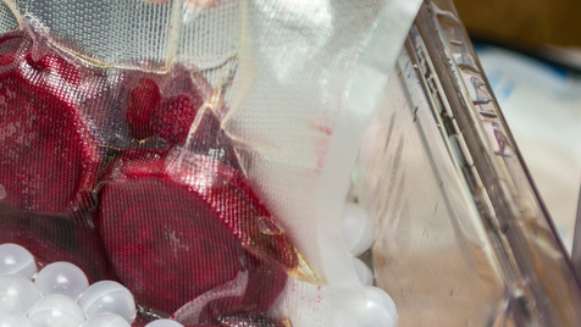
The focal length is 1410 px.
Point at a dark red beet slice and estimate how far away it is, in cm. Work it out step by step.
Location: (182, 229)
Endpoints: (106, 176), (275, 298)
Span in pixels = √((275 − 106)² + (298 − 176)²) = 208 px
Actual span ≈ 7.1 cm
Depth = focal length × actual span / span in pixels = 1410 × 7.1 / 208 = 48.1 cm
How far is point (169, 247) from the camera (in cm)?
48.2
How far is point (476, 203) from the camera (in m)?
0.479
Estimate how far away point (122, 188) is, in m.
0.485
